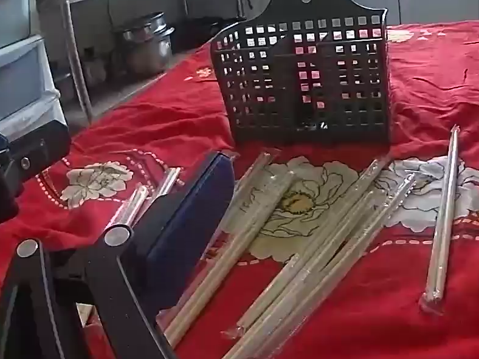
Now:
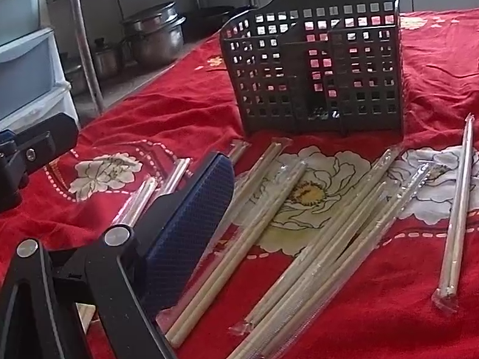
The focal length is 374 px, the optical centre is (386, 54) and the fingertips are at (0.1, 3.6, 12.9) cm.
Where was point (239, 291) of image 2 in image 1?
[231, 296]
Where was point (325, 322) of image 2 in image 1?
[315, 326]
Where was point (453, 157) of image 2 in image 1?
[439, 167]
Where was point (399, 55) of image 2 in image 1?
[385, 67]
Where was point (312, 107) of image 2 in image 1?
[301, 118]
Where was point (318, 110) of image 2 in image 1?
[307, 121]
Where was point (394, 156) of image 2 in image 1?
[381, 166]
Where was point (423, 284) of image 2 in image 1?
[410, 289]
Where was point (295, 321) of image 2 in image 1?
[286, 325]
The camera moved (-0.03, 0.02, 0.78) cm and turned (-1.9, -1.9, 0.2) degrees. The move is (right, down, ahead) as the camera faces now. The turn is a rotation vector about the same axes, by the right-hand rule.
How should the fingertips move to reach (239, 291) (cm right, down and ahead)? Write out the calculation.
Same point in image 1: (231, 296)
Lens distortion: too large to triangulate
Depth ≈ 17.6 cm
Right of the camera ≈ -8.7 cm
Down from the camera ≈ 14.0 cm
From the fingertips = (right, down, depth) - fingertips = (-8.7, 14.0, 17.6) - (0.1, 3.6, 12.9) = (-8.8, 10.4, 4.7) cm
Between the fingers? no
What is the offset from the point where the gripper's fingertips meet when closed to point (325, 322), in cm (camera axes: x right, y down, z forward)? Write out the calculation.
Same point in image 1: (315, 326)
Lens distortion: too large to triangulate
Depth ≈ 15.6 cm
Right of the camera ≈ -3.2 cm
Down from the camera ≈ 13.9 cm
From the fingertips = (right, down, depth) - fingertips = (-3.2, 13.9, 15.6) - (0.1, 3.6, 12.9) = (-3.3, 10.3, 2.7) cm
Between the fingers? no
